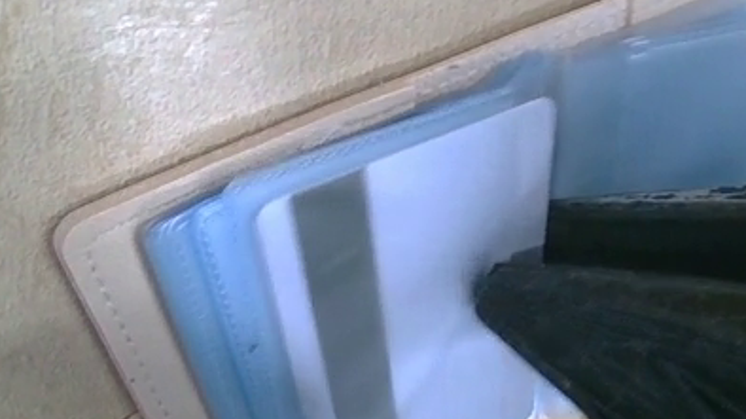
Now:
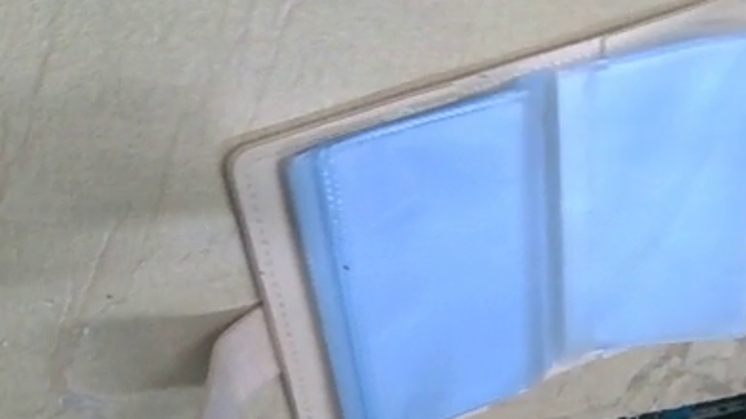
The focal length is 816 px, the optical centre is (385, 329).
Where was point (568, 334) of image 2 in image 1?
hidden
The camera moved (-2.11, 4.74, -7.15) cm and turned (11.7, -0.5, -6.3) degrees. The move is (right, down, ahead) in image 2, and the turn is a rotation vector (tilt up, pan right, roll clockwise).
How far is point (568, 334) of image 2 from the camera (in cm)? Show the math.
Same point in image 1: hidden, so can't triangulate
Estimated depth ≈ 25.4 cm
